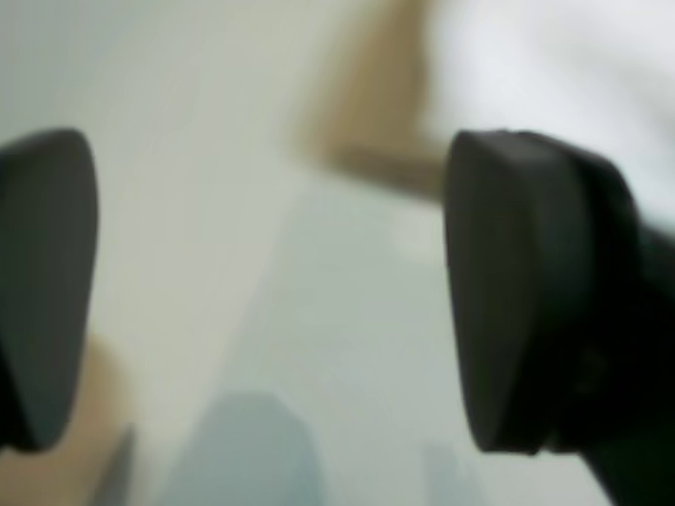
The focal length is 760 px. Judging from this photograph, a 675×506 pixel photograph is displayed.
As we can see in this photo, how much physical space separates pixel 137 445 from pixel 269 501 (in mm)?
29

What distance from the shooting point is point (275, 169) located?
7.66 inches

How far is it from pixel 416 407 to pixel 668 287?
0.305ft

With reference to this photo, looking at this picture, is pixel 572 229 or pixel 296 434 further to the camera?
pixel 296 434

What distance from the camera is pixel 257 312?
171mm

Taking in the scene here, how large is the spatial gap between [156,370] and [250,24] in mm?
114

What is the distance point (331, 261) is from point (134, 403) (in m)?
0.06

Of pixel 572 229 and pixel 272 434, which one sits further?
pixel 272 434

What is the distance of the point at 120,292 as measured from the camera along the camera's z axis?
0.17m

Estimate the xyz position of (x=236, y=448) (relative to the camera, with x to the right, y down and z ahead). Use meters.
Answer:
(-0.021, 0.039, 0.154)

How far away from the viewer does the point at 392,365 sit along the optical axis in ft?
0.55

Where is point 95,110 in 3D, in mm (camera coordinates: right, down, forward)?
(-65, -38, 199)

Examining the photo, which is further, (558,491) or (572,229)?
(558,491)

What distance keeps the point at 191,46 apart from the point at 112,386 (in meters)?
0.11

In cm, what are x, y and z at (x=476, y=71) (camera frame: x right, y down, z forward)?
(4.0, -5.3, 22.1)

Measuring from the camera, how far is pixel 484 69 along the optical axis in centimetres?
22.2

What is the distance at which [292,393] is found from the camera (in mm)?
162

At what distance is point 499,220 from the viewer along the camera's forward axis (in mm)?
90

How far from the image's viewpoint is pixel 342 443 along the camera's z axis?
15.8 centimetres

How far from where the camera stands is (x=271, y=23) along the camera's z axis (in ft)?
0.74
